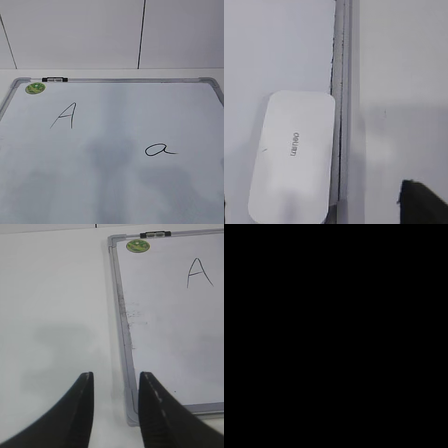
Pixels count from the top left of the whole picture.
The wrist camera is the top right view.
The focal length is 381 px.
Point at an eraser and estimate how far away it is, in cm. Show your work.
Location: (294, 159)
Endpoints: (256, 157), (330, 164)
Size in pixels = sqrt((330 - 256)**2 + (164 - 157)**2) = 74 px
Real size ~ 6.1 cm
Distance from the camera = focal length * real size / size in pixels = 381 * 6.1 / 74 = 31.4 cm
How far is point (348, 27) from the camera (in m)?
0.46
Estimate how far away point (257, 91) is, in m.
0.40
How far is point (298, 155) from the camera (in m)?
0.31
